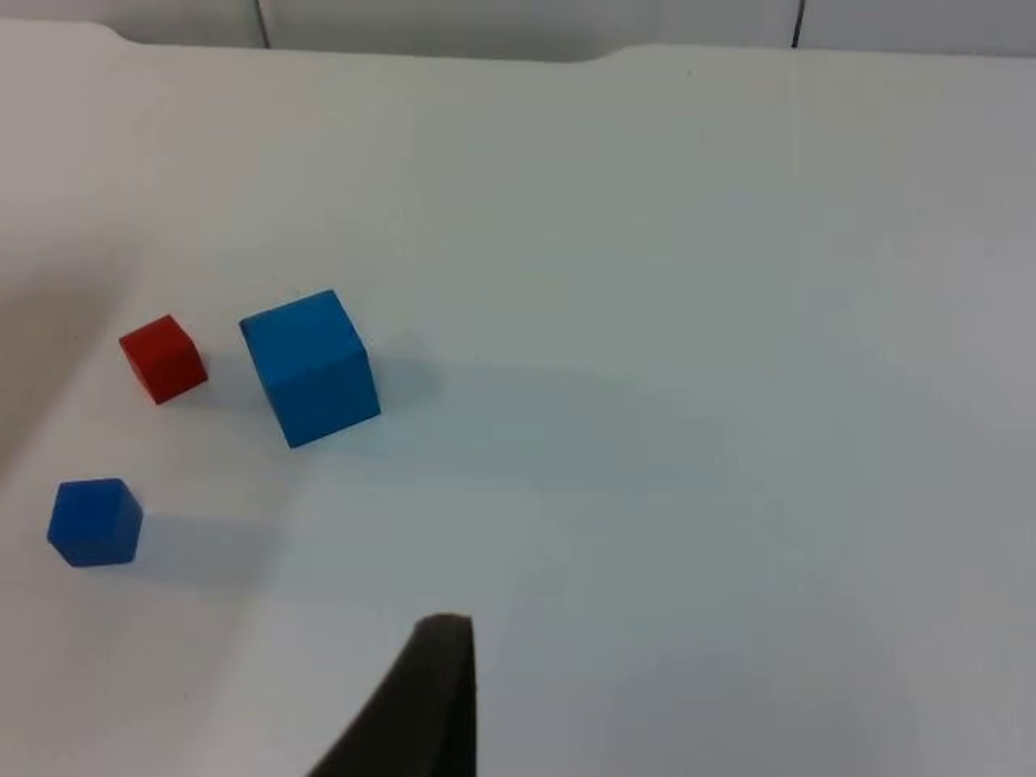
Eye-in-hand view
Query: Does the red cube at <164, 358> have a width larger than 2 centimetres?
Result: Yes
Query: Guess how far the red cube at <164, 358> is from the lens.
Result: 50.0 centimetres
